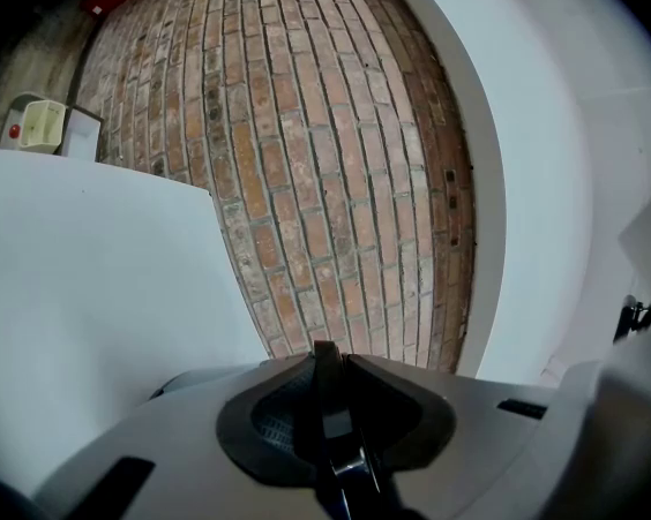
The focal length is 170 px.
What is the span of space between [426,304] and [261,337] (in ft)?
1.630

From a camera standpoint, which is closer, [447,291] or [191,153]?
[191,153]

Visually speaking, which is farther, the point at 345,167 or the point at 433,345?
the point at 433,345

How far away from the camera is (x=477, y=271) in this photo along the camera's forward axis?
43.5 centimetres

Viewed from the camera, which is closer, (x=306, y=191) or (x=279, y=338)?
(x=306, y=191)

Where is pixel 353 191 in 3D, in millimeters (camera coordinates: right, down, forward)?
(64, -158, 388)

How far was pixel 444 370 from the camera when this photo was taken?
1.913ft

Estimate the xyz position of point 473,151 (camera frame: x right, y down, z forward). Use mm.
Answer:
(402, -306, 347)

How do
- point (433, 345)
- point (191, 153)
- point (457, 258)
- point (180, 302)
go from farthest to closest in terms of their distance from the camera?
1. point (433, 345)
2. point (457, 258)
3. point (191, 153)
4. point (180, 302)

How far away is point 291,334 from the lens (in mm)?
445

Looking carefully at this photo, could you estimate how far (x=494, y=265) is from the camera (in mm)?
364

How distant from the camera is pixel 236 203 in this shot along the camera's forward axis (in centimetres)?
36.0

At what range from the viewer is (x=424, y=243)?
0.439 meters

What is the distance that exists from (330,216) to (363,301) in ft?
0.776

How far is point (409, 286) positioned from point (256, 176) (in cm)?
47.8

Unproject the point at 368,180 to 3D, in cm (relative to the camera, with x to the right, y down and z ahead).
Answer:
(10.0, -18.9, 38.7)

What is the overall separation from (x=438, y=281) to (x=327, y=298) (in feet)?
1.124

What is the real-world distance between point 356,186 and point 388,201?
0.088 meters

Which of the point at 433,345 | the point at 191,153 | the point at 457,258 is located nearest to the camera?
the point at 191,153

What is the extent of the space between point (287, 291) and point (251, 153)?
0.329 m

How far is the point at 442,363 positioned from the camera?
1.867ft

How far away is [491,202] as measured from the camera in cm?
34.1

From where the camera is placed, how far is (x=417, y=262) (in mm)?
448
